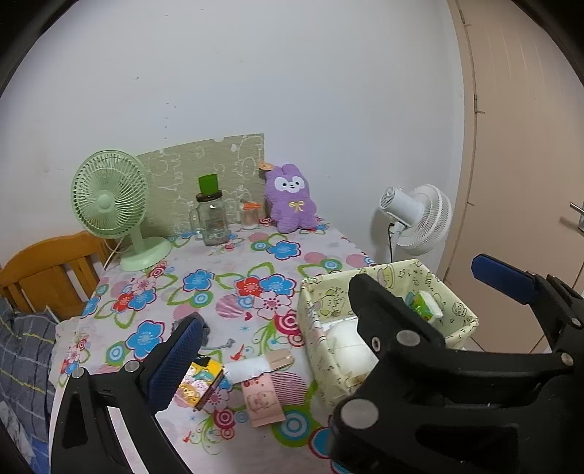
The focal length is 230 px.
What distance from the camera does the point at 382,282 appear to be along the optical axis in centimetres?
32.2

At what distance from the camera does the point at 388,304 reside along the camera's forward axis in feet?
0.247

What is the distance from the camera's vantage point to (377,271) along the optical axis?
1.026 ft

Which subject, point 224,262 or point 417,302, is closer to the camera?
point 417,302

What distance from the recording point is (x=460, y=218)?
101.5cm

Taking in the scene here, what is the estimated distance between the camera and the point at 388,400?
0.139 ft

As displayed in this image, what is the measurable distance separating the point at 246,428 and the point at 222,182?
65.6 centimetres

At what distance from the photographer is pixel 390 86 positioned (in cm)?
65.0

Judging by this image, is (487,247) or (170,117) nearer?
(170,117)

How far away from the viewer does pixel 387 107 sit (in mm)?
697

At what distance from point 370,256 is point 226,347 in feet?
2.862

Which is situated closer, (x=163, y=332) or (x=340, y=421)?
(x=340, y=421)

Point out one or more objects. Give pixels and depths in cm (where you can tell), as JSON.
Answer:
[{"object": "table", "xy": [234, 266], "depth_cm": 50.5}, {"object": "white roll", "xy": [248, 370], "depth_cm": 25.4}, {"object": "cartoon pack", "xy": [199, 385], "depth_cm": 23.1}, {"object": "pink packet", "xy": [263, 401], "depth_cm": 23.0}, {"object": "green-white pack", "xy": [425, 305], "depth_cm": 26.2}, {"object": "grey cloth", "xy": [206, 330]}]

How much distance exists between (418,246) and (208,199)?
2.324ft

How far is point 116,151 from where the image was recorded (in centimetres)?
32.9

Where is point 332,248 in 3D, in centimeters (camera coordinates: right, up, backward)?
(9.6, 1.7, -56.2)

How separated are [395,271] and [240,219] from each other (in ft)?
1.712

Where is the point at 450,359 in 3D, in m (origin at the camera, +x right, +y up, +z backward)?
(0.041, -0.028, -0.044)
